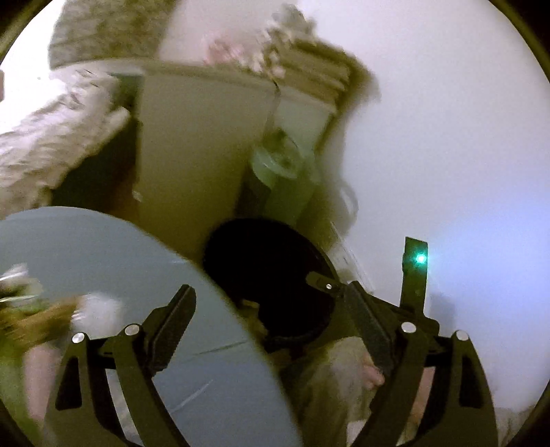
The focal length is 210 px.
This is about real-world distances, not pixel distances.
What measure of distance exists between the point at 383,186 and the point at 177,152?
575 mm

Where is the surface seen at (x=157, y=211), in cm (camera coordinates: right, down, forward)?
(-40.4, -6.7, 68.0)

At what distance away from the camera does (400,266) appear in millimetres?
413

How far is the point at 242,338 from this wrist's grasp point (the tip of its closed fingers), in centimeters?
10.6

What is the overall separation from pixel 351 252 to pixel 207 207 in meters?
0.50

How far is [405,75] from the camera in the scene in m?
0.36

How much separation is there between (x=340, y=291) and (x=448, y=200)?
0.32 metres

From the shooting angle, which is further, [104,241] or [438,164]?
[438,164]

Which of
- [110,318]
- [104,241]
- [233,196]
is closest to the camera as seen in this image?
[110,318]

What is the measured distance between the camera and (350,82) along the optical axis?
0.55 meters

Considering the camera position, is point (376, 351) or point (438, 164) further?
point (438, 164)

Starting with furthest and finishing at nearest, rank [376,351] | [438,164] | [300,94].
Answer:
[300,94] → [438,164] → [376,351]

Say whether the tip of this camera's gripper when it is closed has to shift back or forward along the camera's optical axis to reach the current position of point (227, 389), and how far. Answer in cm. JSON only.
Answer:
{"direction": "forward", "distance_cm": 2.2}

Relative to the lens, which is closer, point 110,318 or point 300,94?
point 110,318

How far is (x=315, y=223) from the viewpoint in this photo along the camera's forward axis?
713 mm

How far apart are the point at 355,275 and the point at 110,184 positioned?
3.605 ft

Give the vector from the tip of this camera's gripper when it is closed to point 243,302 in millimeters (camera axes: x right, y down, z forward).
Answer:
(-69, 151, 391)

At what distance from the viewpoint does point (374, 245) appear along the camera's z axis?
1.608ft

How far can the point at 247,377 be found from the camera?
0.551 feet

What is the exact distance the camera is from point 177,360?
6.18 inches

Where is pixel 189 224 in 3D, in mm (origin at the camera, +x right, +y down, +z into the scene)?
(-306, -22, 758)

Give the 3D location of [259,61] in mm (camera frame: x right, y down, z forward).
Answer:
(-41, -612, 588)

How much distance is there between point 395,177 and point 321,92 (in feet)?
1.13

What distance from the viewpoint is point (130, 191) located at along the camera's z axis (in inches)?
38.16

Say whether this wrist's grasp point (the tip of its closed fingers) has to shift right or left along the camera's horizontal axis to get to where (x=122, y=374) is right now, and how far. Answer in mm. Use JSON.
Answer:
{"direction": "left", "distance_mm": 47}

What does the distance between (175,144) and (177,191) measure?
165 mm

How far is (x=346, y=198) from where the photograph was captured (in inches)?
23.21
